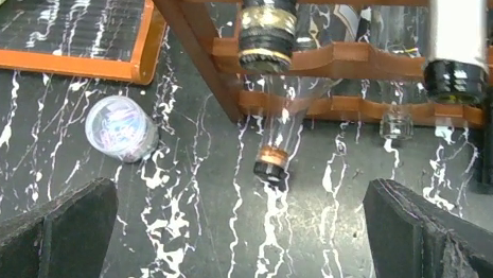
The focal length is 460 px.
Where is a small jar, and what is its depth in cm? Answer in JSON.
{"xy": [122, 129], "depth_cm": 45.3}
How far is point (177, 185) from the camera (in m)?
0.484
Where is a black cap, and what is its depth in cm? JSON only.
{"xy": [453, 79], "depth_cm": 21.3}
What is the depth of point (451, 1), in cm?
21.9
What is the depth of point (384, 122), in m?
0.440
